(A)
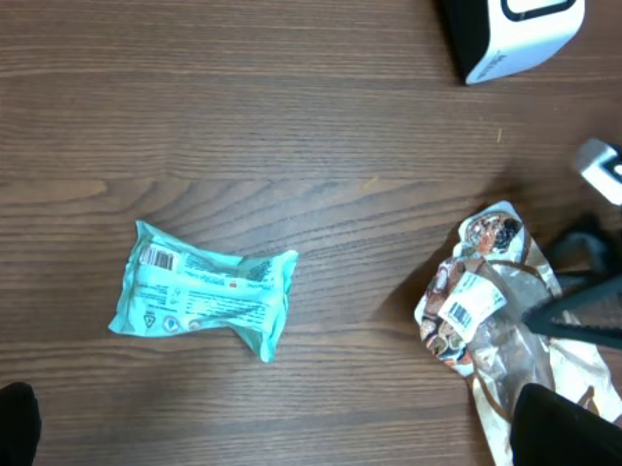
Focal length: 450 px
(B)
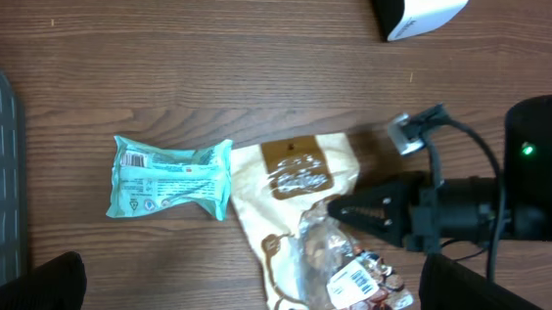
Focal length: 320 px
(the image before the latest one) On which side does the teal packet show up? Left.
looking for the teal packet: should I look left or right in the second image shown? Left.
